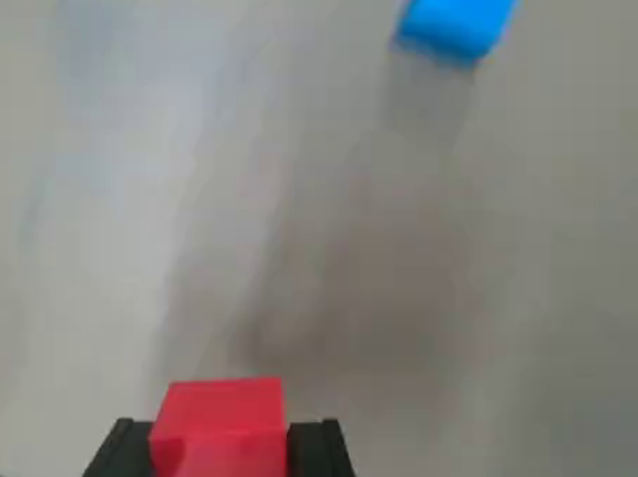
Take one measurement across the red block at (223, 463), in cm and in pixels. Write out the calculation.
Physical size ≈ 3.0 cm
Endpoints: (155, 466), (285, 461)
Size in the image = sqrt((285 - 155)^2 + (466 - 461)^2) = 130 px
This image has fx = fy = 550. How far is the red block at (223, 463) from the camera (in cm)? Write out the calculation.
Depth = focal length * physical size / size in the image = 550 * 3.0 / 130 = 12.7 cm
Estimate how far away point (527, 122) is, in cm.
24.3
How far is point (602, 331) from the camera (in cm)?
25.6
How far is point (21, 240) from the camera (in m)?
0.25
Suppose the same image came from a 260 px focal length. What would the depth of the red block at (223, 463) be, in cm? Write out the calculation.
Depth = focal length * physical size / size in the image = 260 * 3.0 / 130 = 6.0 cm
